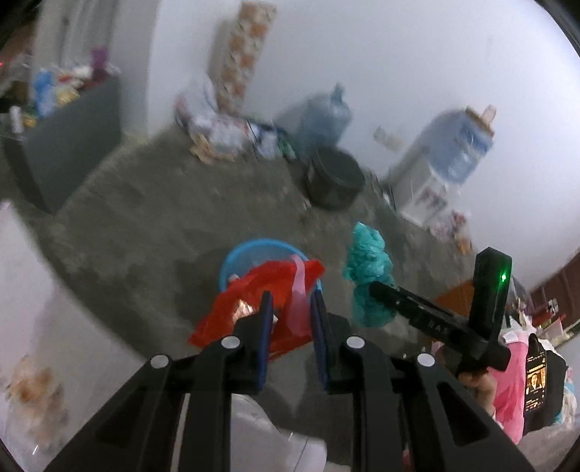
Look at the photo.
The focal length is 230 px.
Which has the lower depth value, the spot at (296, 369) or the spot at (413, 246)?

The spot at (296, 369)

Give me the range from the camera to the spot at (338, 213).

About 1.120 m

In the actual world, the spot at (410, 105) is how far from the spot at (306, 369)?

About 1.404 m

